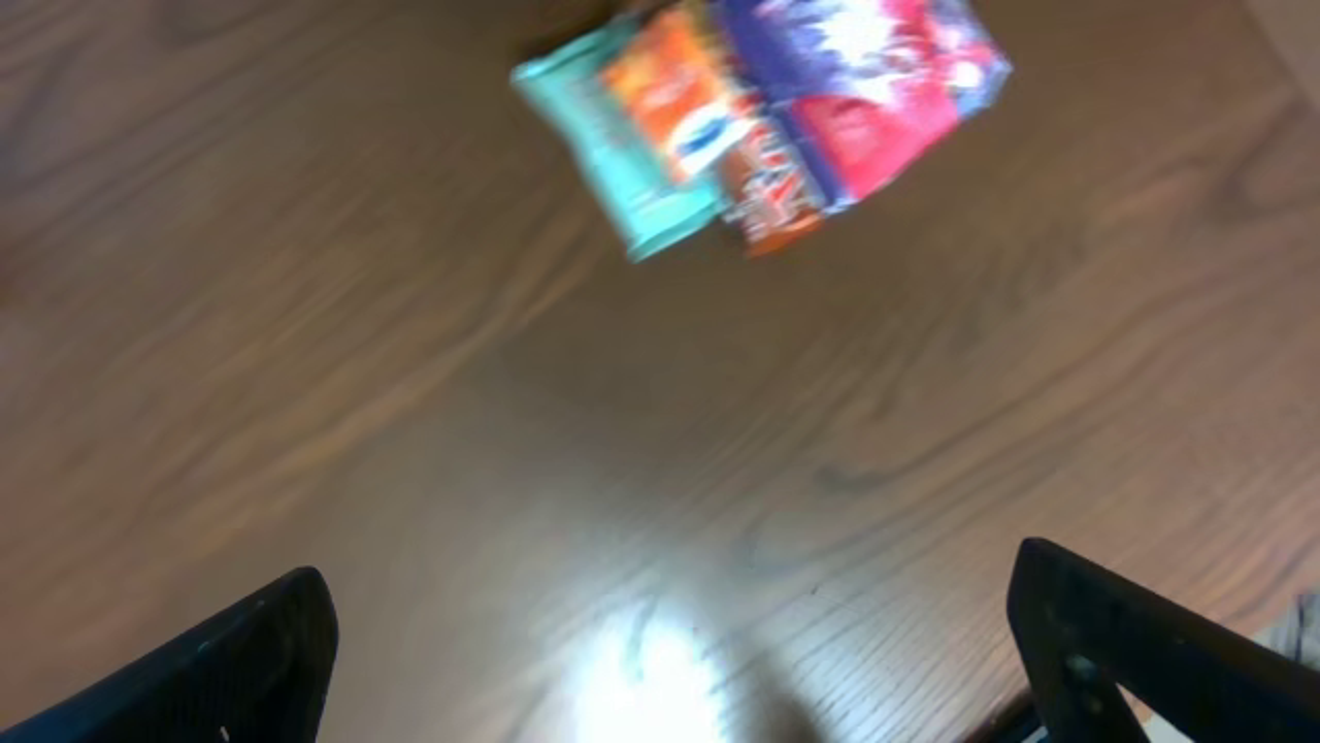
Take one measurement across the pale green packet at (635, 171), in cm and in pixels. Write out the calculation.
True span ≈ 12.7 cm
Opposite edges: (569, 45), (673, 242)
Span in pixels = √((673 - 569)² + (242 - 45)²) = 223 px
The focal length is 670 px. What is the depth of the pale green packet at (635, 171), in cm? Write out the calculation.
Depth = focal length × true span / span in pixels = 670 × 12.7 / 223 = 38.2 cm
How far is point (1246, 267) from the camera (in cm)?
42.9
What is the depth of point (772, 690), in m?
0.417
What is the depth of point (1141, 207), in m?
0.425
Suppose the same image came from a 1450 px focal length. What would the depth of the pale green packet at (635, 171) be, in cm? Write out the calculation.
Depth = focal length × true span / span in pixels = 1450 × 12.7 / 223 = 82.6 cm
